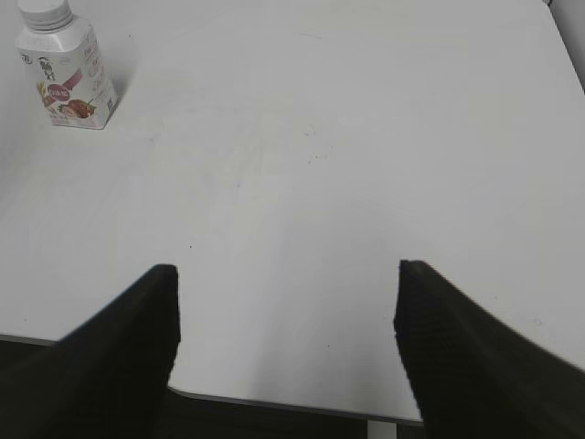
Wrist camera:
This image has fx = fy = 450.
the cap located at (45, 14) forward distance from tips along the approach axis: 26.1 cm
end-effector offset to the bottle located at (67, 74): left 17.2 cm, up 1.7 cm, forward 27.5 cm
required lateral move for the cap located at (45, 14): left
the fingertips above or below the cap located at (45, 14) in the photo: below
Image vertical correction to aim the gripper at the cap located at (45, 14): up
